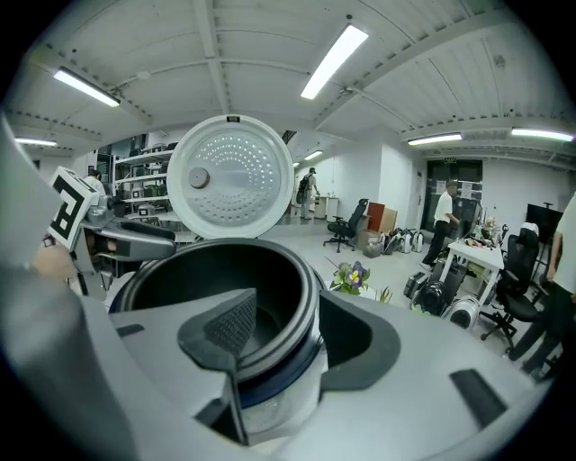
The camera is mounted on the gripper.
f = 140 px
whether the inner pot located at x=208, y=280 is farther from the viewer than pixel x=391, y=131
(Y/N)
Answer "none" if you can't see it. -> N
How far is pixel x=215, y=278 from where the picture was taken in cm? Number only. -> 17.9
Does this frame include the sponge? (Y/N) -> N
How do pixel x=305, y=99 and pixel x=211, y=208 compare, which is closer to the camera? -> pixel x=211, y=208
